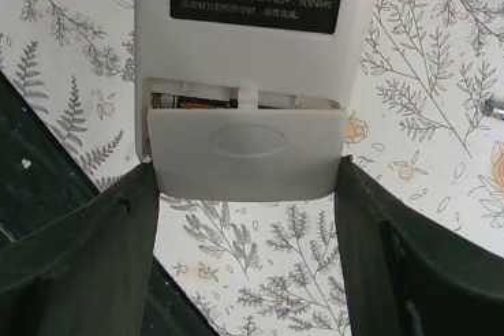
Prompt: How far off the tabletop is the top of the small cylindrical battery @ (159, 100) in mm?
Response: ~179 mm.

